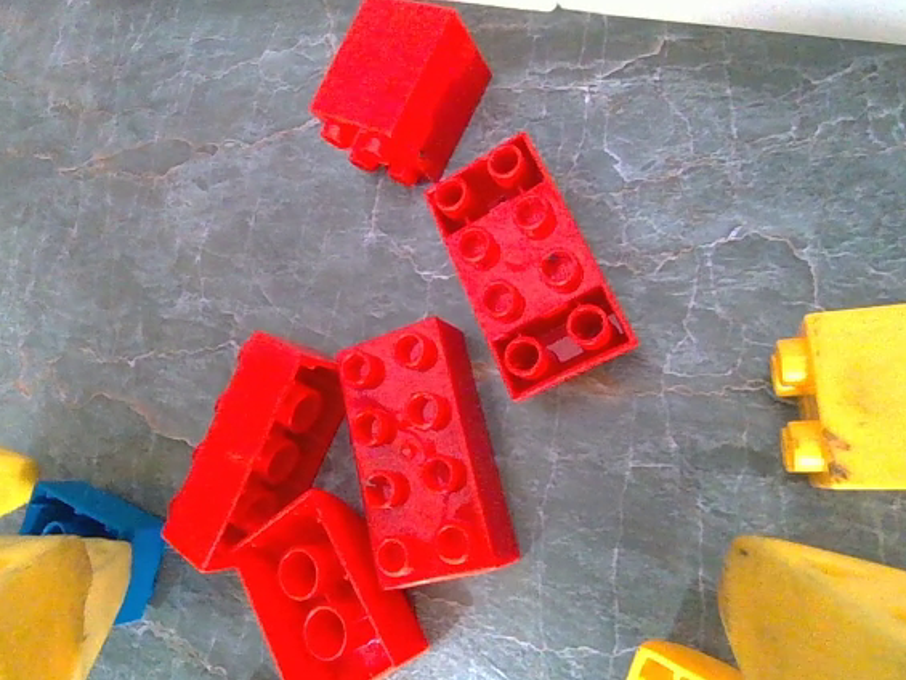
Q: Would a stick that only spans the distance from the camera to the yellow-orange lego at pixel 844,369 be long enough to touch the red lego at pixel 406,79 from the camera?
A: no
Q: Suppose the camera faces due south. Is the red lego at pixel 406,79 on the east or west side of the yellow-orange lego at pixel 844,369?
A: east
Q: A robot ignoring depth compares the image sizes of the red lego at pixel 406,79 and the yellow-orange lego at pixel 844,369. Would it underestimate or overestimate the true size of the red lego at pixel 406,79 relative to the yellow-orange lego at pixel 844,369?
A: underestimate
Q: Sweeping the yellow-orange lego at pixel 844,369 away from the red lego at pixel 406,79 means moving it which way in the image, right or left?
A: right
